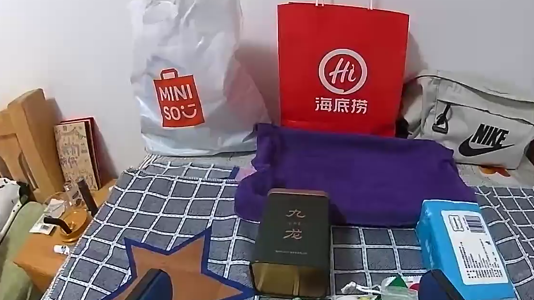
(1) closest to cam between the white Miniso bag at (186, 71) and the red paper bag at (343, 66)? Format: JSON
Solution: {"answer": "white Miniso bag"}
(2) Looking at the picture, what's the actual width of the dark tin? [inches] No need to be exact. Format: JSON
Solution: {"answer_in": 3}
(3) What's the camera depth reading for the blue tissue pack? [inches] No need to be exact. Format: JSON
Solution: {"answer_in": 12}
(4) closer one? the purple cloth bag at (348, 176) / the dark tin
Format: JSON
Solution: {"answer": "dark tin"}
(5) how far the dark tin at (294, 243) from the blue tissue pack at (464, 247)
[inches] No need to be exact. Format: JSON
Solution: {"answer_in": 8}
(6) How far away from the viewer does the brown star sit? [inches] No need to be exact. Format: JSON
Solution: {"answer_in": 13}
